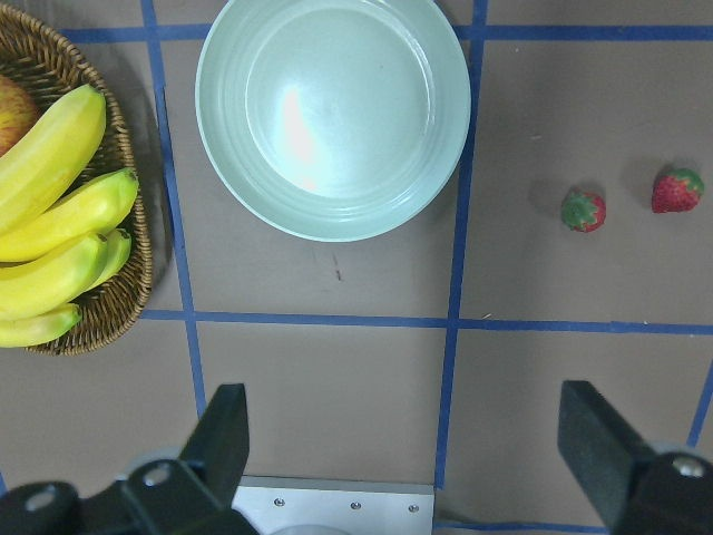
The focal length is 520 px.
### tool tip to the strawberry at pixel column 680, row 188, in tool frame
8.4 in right, 1.9 in up and 9.5 in forward

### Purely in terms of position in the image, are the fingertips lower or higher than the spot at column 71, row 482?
higher

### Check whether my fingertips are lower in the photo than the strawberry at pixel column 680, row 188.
yes

